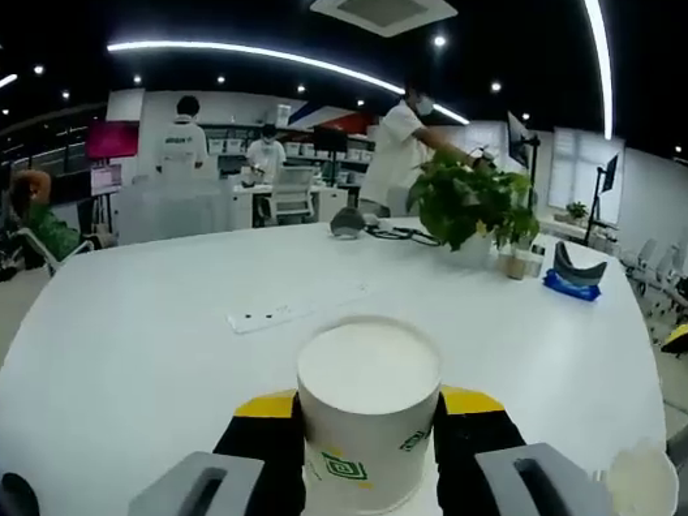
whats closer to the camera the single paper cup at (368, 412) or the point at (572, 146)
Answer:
The single paper cup at (368, 412).
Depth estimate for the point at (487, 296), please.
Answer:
~53.5cm.
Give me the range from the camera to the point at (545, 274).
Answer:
~70.6cm.
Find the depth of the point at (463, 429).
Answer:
~6.6cm.
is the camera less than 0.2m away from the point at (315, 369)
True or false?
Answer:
True.
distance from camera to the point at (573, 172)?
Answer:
~374.1cm.
